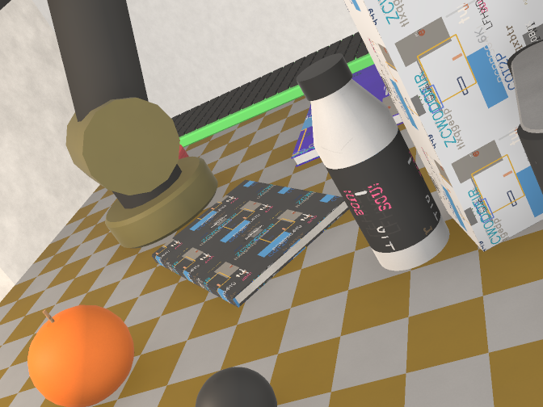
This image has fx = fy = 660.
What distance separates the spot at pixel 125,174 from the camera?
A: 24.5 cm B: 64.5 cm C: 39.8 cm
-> B
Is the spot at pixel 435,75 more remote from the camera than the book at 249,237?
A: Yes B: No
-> B
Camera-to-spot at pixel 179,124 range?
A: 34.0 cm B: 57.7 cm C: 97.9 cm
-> C
